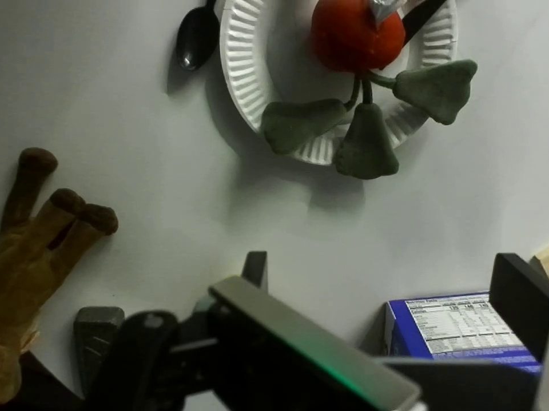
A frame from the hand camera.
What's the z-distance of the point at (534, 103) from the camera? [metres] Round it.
0.44 m
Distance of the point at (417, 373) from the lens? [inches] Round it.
4 in
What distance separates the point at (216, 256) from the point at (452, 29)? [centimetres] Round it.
36 cm
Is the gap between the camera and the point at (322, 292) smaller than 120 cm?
yep
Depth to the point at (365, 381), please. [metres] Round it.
0.08 m
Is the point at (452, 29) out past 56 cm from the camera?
nope
